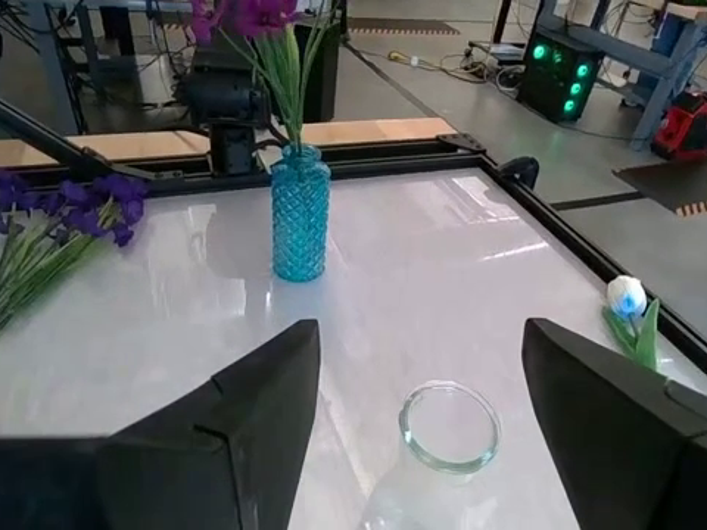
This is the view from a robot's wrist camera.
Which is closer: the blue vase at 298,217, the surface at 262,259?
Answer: blue vase at 298,217
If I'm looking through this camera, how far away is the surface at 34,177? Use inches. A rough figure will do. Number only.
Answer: 23
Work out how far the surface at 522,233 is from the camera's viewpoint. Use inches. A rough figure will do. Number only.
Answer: 24
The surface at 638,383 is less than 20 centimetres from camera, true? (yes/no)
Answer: Yes
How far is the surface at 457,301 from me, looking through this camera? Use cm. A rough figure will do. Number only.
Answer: 49
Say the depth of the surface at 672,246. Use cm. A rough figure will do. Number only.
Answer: 220
